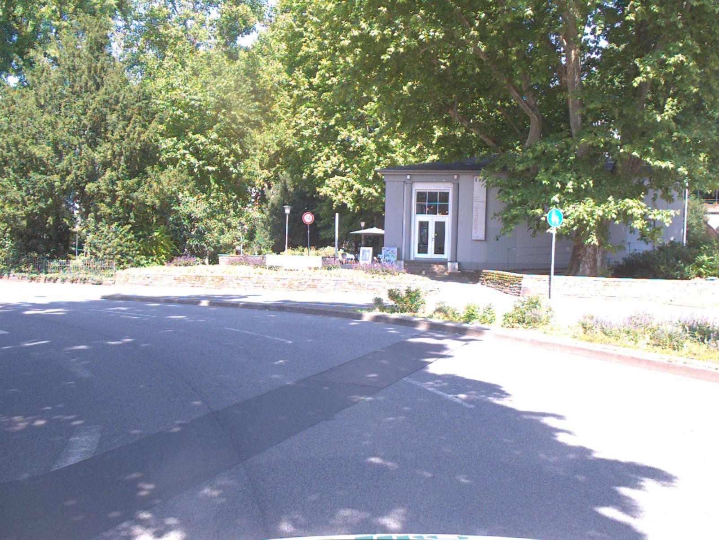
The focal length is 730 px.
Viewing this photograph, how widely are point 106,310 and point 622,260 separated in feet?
83.8

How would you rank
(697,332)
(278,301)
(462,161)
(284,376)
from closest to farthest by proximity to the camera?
(284,376) → (697,332) → (278,301) → (462,161)

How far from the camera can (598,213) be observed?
91.8ft

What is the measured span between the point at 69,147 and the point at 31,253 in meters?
6.55

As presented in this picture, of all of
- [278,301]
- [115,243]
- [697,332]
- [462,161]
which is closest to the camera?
[697,332]

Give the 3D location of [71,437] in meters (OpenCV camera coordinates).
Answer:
(-2.55, 1.41, 6.48)

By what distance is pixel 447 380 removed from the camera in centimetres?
931

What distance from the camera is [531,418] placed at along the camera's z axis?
7195 mm

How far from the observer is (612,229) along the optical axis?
117 ft

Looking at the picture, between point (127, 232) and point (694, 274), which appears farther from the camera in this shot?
point (127, 232)

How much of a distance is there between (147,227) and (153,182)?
7.07 ft

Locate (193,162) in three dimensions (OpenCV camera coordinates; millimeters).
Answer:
(-8569, -5278, 37541)

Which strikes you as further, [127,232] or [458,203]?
[458,203]

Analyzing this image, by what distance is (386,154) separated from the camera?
58.3 m

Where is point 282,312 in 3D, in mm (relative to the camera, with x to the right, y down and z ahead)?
(-2021, 1073, 19129)

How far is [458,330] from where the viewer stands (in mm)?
14716

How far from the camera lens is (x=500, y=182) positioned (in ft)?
102

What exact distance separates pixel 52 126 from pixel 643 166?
78.6 ft

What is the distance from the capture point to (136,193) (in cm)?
3131

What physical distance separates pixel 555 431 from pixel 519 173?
29.8 metres

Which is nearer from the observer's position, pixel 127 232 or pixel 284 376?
pixel 284 376

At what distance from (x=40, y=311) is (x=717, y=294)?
2139 centimetres

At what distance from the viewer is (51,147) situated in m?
29.7
